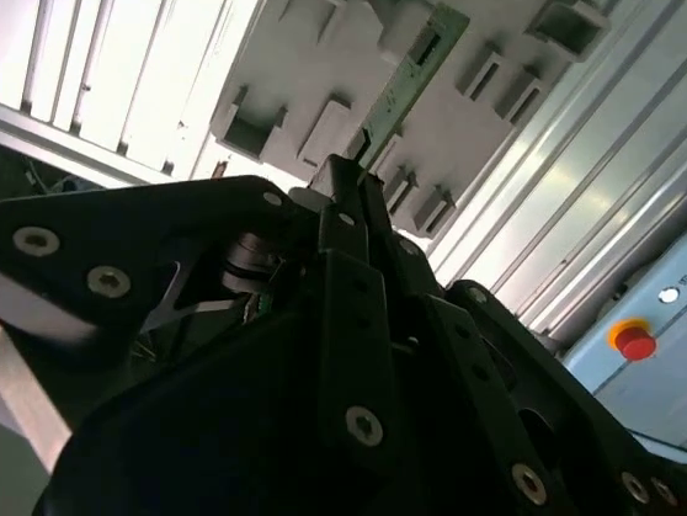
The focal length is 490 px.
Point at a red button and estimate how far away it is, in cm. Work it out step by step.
Location: (635, 344)
Edge pixels: (623, 356), (646, 332)
Size in the image = √((646 − 623)² + (356 − 332)²) = 33 px
Real size ≈ 2.8 cm
Distance = focal length × real size ÷ size in the image = 490 × 2.8 ÷ 33 = 41.6 cm
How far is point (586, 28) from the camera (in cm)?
31.0
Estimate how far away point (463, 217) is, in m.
0.428
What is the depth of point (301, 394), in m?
0.070
